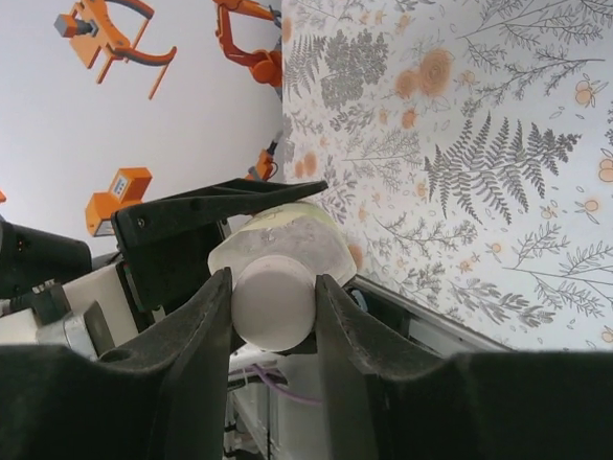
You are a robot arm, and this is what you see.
aim check on the bottle located at (291, 244), tolerance 3 cm
Options: Yes | No

Yes

How far off are the gripper fingertips from the small white round plastic cap located at (274, 291)? In centimetres, please.

1.5 cm

Along the tool's pointing axis, how far past the tip is the bottle located at (291, 244)?
Options: 4.0 cm | 2.6 cm

2.6 cm

